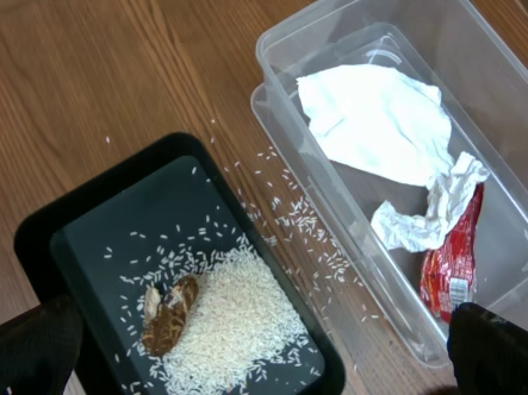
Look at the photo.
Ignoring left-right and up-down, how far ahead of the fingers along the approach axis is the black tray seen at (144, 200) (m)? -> 0.266 m
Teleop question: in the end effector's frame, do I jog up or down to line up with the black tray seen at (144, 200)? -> Down
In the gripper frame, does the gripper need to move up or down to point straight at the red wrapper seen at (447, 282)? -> Down
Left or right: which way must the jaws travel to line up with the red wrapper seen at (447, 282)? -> Right
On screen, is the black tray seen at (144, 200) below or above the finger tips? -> Above
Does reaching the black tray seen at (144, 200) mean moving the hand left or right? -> Left
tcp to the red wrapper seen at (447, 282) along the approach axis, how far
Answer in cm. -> 21.0 cm
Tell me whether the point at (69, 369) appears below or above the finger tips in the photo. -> Below
